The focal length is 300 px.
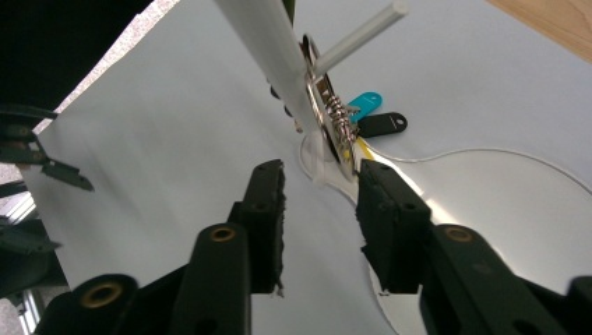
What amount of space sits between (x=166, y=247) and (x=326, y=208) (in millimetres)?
167

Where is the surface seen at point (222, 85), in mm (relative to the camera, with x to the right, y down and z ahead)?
(-80, -89, 333)

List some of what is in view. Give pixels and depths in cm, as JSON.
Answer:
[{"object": "white post", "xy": [270, 48], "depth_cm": 11.5}, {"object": "black tag", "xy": [383, 124], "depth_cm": 26.6}, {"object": "peg", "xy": [359, 32], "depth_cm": 12.4}, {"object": "teal tag", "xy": [366, 102], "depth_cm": 27.8}]

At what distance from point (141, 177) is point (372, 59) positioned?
0.896 feet

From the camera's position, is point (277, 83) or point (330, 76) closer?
point (277, 83)

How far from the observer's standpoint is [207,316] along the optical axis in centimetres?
4.8

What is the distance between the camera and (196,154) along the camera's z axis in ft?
1.056

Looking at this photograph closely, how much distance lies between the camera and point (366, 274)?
0.816ft

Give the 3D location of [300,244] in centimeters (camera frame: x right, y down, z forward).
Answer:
(0.5, 6.9, 26.9)

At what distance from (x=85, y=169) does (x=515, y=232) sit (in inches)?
17.18

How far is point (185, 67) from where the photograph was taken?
0.354 metres

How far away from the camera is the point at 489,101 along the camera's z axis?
0.253 metres

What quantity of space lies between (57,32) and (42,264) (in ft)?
2.936

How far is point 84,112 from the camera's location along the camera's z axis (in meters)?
0.382

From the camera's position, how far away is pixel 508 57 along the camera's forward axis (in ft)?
0.841

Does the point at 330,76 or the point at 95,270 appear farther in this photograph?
the point at 95,270

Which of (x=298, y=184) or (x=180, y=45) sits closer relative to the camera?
(x=298, y=184)

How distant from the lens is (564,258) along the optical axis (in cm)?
20.6
